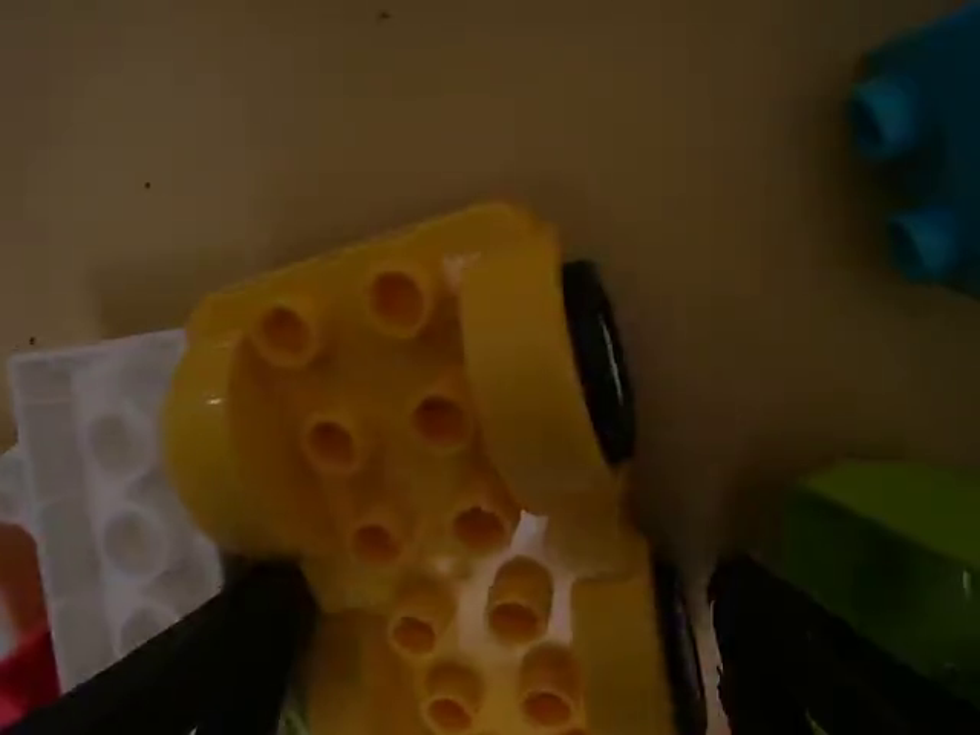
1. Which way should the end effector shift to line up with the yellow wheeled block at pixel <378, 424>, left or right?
Left
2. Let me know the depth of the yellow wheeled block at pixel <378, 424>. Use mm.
81 millimeters
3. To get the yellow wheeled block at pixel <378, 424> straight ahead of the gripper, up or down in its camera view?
Up
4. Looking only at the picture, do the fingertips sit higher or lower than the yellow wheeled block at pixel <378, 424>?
Lower
